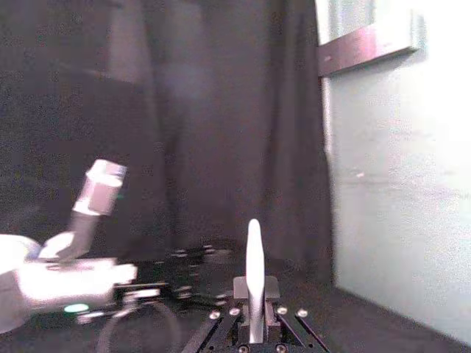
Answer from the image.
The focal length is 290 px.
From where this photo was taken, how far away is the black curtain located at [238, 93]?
83.7 cm

